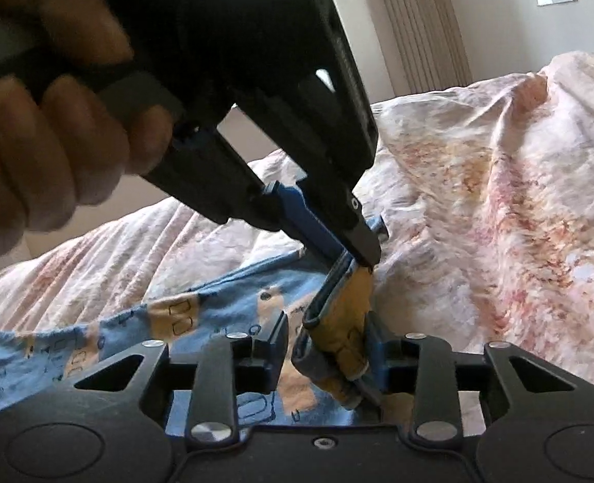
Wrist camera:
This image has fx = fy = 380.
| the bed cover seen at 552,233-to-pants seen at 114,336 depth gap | 70 mm. |
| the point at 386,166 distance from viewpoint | 321 mm. |
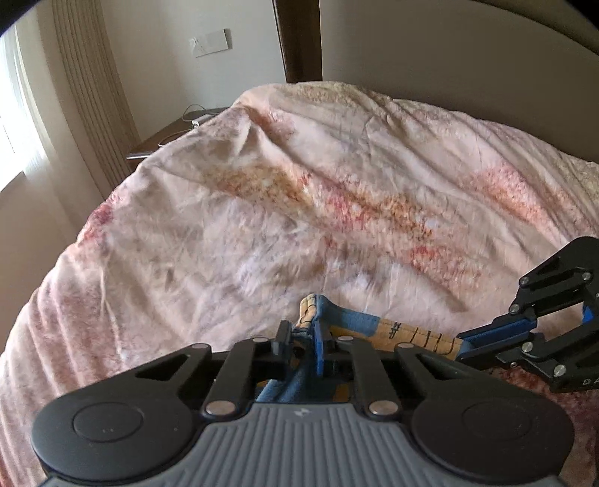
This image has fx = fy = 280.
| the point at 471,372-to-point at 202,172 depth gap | 245 mm. |
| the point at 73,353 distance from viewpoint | 169 mm. |
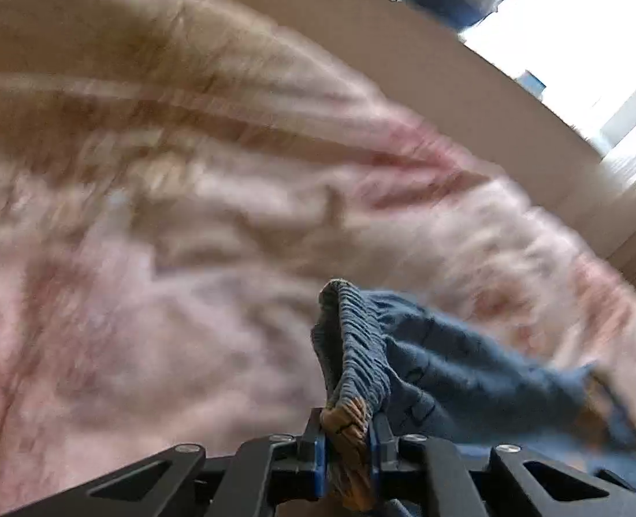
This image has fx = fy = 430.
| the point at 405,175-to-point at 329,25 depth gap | 1060 mm. |
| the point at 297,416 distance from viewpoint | 192 mm. |
